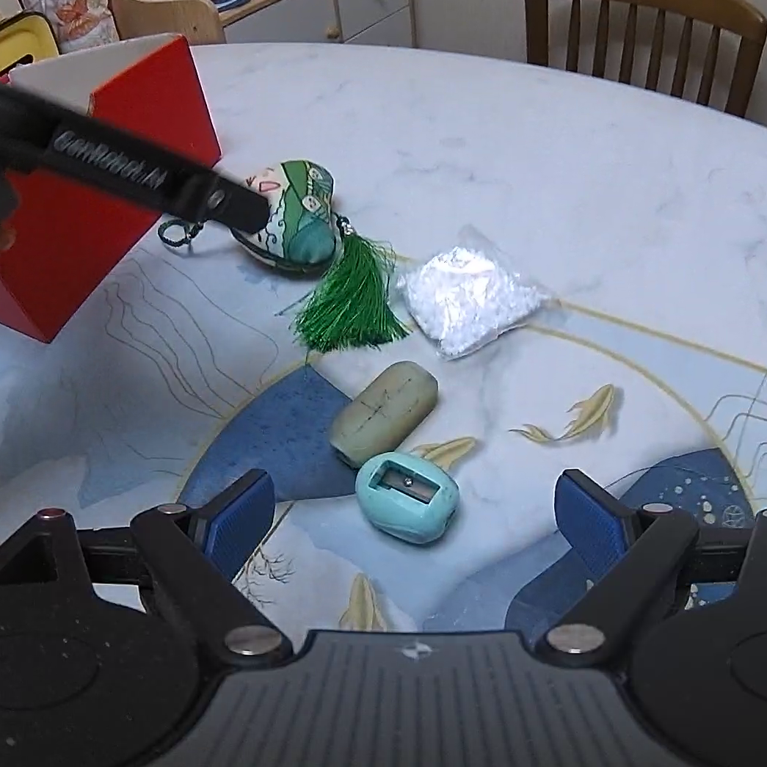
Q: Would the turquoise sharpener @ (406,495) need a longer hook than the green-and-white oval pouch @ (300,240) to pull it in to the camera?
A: no
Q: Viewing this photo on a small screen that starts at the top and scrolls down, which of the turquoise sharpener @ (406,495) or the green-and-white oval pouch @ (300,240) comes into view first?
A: the green-and-white oval pouch
